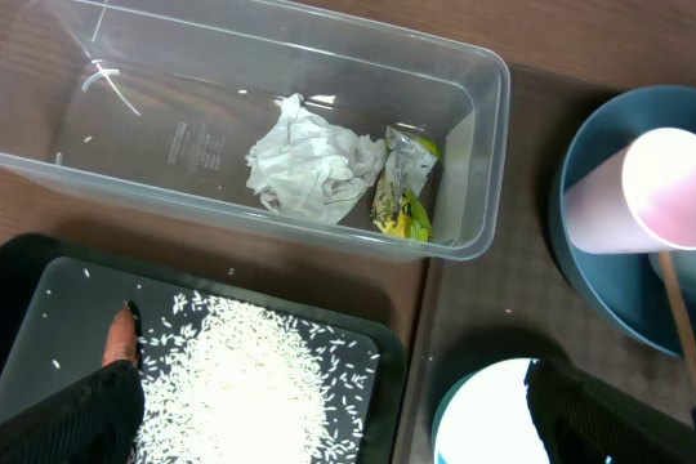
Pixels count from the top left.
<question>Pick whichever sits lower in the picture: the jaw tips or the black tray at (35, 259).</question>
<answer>The jaw tips</answer>
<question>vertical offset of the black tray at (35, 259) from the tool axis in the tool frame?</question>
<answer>Down 7.1 cm</answer>
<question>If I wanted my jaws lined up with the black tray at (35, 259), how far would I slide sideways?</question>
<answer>Left 20.5 cm</answer>
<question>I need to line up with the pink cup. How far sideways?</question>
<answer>Right 20.4 cm</answer>
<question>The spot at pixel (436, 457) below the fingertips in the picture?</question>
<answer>Yes</answer>
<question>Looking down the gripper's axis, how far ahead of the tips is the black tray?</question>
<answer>17.8 cm</answer>
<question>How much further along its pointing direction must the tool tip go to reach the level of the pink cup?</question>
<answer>17.3 cm</answer>
